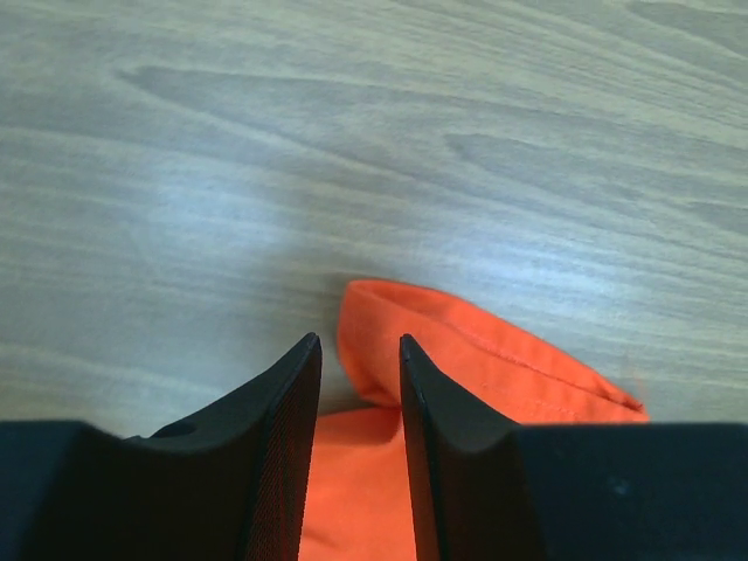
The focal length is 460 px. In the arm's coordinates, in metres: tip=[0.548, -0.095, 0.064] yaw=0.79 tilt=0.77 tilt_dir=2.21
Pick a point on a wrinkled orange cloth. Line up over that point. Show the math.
Wrinkled orange cloth: at (357, 514)
Going straight down, the gripper lands at: (348, 323)
Offset right in the image ~ 0.003 m
Offset up in the image ~ -0.087 m
Image right, in the arm's axes = (cos(yaw), sin(yaw)) = (cos(0.79), sin(0.79)) = (0.704, 0.710)
Image up, in the arm's axes = (-sin(yaw), cos(yaw)) = (-0.710, 0.704)
Move = offset right * image right + offset up * image up = 0.003 * (0.704, 0.710) + (-0.087) * (-0.710, 0.704) = (0.064, -0.059) m
New position = tip + move = (0.548, -0.095) + (0.064, -0.059) = (0.612, -0.154) m
Length of the move = sqrt(0.064**2 + (-0.059)**2) = 0.087 m
Lined up before the move (within 0.02 m)? 0.087 >= 0.02, so no
